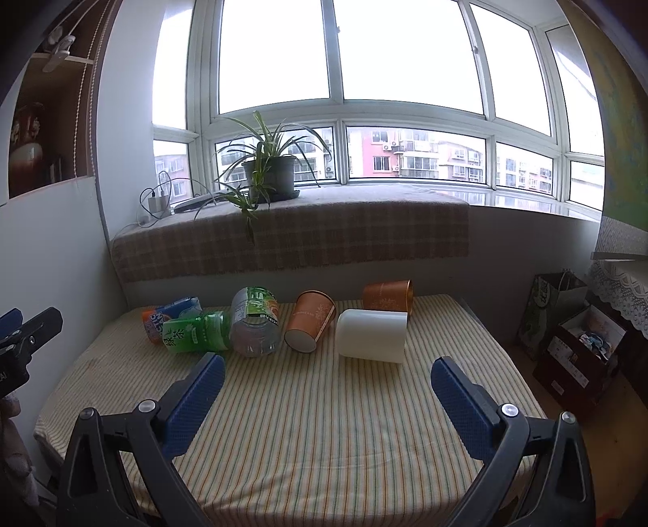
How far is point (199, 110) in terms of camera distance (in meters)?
0.959

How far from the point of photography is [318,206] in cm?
49.6

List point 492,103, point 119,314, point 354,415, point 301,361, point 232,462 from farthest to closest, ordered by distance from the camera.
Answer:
point 492,103, point 119,314, point 301,361, point 354,415, point 232,462

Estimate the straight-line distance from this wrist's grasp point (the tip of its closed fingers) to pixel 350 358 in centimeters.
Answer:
25.3

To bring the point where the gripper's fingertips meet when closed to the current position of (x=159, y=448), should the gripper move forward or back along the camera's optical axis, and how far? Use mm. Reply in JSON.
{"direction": "back", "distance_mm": 84}

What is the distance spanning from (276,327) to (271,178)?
406 millimetres

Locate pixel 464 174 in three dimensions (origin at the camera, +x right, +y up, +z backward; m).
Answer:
(0.837, 0.642, -1.233)

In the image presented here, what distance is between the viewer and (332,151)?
1158mm

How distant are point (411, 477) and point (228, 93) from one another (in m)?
1.550

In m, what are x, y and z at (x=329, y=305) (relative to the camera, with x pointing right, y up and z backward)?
(0.007, -0.040, -0.413)

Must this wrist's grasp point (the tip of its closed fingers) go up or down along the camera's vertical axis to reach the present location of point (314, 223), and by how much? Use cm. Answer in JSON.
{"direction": "up", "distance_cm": 15.7}

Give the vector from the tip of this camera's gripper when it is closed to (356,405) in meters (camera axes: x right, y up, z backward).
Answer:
(0.038, -0.119, -0.155)

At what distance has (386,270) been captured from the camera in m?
0.556

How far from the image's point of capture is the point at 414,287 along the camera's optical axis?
0.574 metres

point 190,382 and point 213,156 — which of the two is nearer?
point 190,382

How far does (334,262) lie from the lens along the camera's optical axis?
54.5cm

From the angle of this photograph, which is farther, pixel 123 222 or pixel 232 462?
pixel 123 222

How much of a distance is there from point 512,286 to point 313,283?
584mm

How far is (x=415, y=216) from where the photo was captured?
504 millimetres

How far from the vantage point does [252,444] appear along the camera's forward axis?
233mm

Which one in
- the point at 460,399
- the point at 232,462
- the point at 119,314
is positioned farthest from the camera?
the point at 119,314

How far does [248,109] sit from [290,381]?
1.266m

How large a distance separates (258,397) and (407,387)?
0.656ft

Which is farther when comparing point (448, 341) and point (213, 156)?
point (213, 156)

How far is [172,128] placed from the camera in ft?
2.499

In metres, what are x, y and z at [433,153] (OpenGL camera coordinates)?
(0.614, 0.722, -1.186)

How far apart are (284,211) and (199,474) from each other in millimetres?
477
